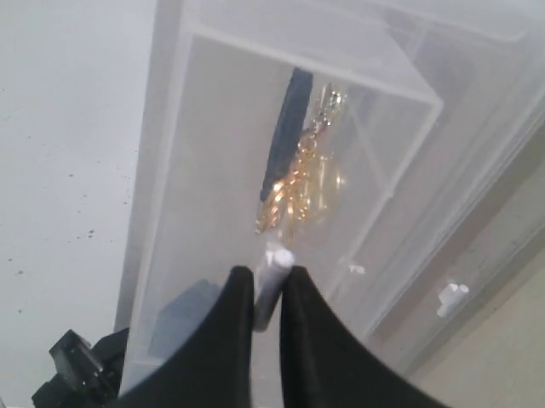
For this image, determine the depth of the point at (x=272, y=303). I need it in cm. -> Its depth is about 11.2 centimetres.
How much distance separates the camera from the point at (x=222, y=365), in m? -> Roughly 0.070 metres.
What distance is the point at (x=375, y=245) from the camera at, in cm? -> 23.6 centimetres, roughly.
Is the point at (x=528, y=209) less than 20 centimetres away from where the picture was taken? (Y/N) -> N
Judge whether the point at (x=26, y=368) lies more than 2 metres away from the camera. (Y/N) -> N
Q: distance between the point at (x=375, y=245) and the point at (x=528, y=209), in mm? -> approx 99 millimetres
